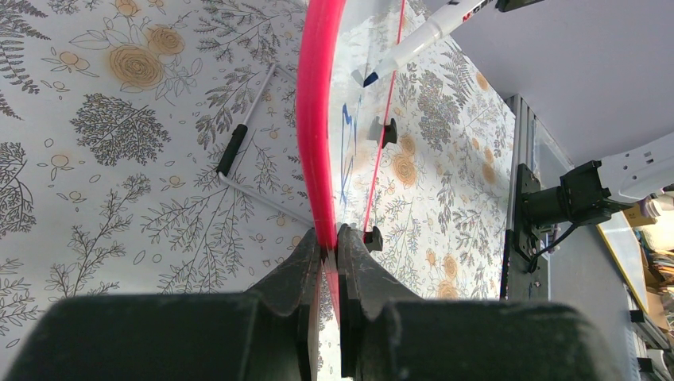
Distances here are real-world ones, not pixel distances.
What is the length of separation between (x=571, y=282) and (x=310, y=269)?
0.747 meters

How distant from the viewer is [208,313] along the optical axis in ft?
0.108

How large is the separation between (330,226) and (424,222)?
14.03 inches

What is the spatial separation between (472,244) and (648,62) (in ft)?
1.806

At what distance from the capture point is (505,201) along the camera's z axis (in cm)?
59.8

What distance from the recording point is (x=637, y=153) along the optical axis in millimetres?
467

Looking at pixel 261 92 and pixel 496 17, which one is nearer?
pixel 261 92

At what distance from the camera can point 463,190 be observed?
52.3 cm

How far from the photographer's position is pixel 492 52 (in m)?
0.733

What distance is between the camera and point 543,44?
0.691 meters

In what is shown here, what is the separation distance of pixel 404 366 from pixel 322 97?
53 mm

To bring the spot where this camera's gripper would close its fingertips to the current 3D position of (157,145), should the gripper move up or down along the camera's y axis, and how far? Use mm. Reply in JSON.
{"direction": "up", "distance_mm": 57}

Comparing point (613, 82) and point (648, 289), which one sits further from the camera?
point (648, 289)

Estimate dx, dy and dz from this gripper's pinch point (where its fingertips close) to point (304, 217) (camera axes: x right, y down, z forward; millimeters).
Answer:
(-31, 4, 184)

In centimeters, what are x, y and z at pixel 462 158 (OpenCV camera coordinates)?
(20.1, -5.8, 55.2)

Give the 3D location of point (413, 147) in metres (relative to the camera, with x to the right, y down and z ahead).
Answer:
(0.105, -0.066, 0.477)

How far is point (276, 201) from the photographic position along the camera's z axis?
320 millimetres

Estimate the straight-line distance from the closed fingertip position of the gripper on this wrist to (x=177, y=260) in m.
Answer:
0.161

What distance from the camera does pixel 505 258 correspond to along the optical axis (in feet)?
1.782

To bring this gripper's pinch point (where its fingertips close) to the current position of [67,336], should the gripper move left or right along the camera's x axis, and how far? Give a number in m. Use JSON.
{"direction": "left", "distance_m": 0.023}

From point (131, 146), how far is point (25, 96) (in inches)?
2.67

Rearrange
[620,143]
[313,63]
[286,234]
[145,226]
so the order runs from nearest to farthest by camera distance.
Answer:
[313,63] → [145,226] → [286,234] → [620,143]

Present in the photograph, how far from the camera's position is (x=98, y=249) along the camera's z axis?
0.227 m

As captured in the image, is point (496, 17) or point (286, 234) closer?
point (286, 234)

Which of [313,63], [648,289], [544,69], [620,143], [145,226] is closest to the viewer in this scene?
[313,63]

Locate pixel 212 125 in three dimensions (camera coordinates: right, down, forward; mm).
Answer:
(-112, -62, 303)

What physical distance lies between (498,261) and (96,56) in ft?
1.805
